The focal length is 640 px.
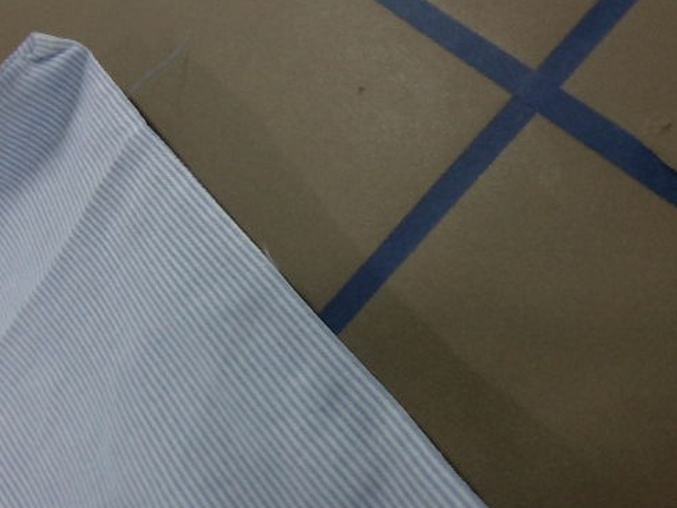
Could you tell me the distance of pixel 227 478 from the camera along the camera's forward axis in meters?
0.205

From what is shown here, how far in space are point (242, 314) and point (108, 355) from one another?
0.064m

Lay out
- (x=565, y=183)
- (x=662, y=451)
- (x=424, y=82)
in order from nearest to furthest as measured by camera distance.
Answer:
(x=662, y=451)
(x=565, y=183)
(x=424, y=82)

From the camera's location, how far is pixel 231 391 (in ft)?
0.686

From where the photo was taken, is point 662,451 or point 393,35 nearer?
point 662,451

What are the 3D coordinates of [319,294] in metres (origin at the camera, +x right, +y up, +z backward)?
(-0.006, -0.013, -0.216)

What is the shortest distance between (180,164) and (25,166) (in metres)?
0.098

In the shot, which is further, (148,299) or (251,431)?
(148,299)

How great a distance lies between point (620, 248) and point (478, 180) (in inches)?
1.86

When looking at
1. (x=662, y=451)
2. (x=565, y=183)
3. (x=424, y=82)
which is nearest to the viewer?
(x=662, y=451)

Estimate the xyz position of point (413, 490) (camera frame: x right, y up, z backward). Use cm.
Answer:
(2.1, -6.7, -18.1)

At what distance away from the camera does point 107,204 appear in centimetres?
25.4

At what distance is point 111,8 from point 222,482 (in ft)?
0.729

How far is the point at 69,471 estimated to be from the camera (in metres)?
0.236

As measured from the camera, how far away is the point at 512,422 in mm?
178

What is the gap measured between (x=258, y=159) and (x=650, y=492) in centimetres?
16.6

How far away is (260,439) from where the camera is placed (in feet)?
0.662

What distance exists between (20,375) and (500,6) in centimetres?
23.0

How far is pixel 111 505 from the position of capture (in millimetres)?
222

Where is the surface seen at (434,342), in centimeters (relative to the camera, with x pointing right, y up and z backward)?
(2.9, -2.7, -19.4)

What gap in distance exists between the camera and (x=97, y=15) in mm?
305

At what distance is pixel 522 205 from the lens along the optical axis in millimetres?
193

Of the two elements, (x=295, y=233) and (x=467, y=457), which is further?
(x=295, y=233)
